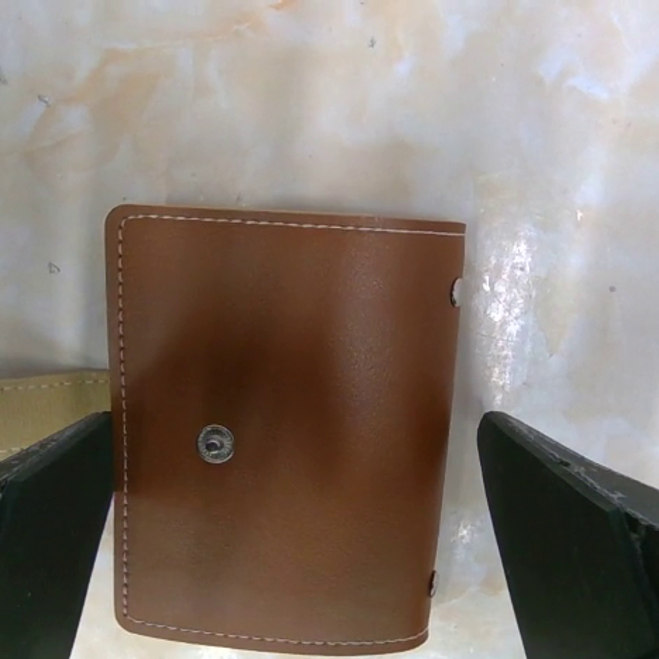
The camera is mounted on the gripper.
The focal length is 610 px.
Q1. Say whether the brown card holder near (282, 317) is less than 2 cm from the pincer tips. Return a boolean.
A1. False

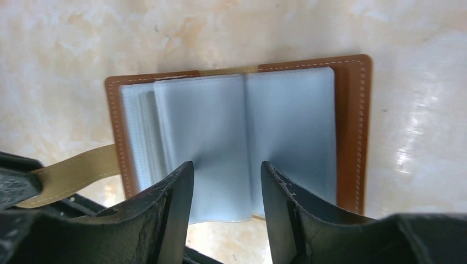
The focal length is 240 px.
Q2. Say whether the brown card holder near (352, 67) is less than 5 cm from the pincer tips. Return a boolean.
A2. False

